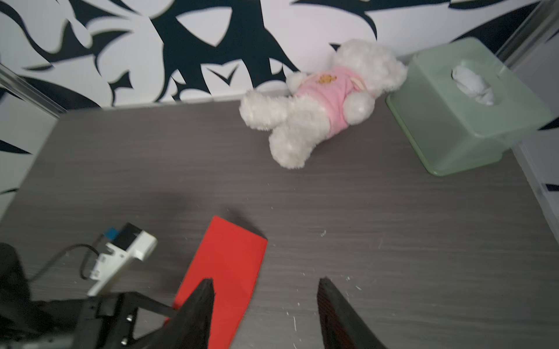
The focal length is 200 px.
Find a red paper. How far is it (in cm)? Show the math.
Pixel: (230, 253)
Edges: (187, 270), (249, 299)
Span in the image = sqrt((249 - 187)^2 + (299 - 270)^2) = 68 px
Physical span: about 10.7 cm
Depth = focal length * physical span / span in the image = 200 * 10.7 / 68 = 31.5 cm
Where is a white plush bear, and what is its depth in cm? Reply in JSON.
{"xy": [330, 102], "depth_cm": 33.4}
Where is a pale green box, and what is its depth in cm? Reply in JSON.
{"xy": [461, 133], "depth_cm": 29.2}
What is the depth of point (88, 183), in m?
0.486
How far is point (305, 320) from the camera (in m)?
0.296
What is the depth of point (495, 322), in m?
0.260
